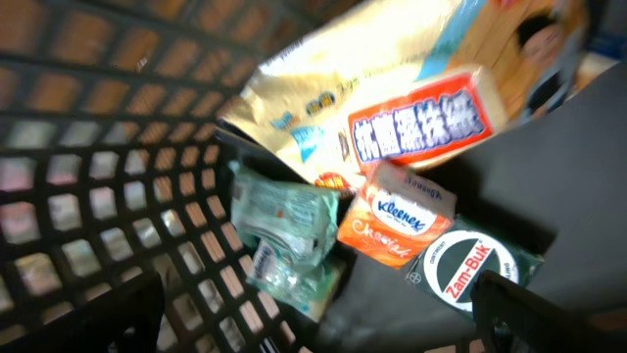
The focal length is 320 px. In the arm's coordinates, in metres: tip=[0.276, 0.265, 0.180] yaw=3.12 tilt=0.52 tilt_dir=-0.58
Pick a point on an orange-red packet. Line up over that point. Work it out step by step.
Orange-red packet: pixel (402, 211)
Where the gripper would land: (391, 205)
Offset right in the image ≈ 0.006 m
Offset up in the image ≈ -0.003 m
Image right, in the arm's axes = (cos(yaw), sin(yaw)) = (cos(3.12), sin(3.12)) = (-1.000, 0.022)
Image up, in the arm's axes = (-sin(yaw), cos(yaw)) = (-0.022, -1.000)
Move = offset right × image right + offset up × image up = 0.006 × (-1.000, 0.022) + (-0.003) × (-0.022, -1.000) = (-0.006, 0.003) m
New position = tip + move = (0.276, 0.265) + (-0.006, 0.003) = (0.270, 0.268) m
Length of the move = √((-0.006)² + 0.003²) = 0.007 m
Lined up before the move (within 0.02 m)? 0.007 < 0.02, so yes
